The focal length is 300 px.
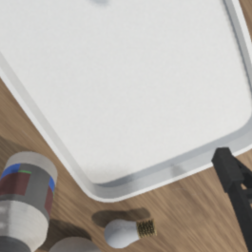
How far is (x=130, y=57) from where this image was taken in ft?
0.638

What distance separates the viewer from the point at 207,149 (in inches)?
9.49

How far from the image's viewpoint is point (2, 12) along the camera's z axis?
0.558ft

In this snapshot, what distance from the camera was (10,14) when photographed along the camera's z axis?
0.172m

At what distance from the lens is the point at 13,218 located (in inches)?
7.04
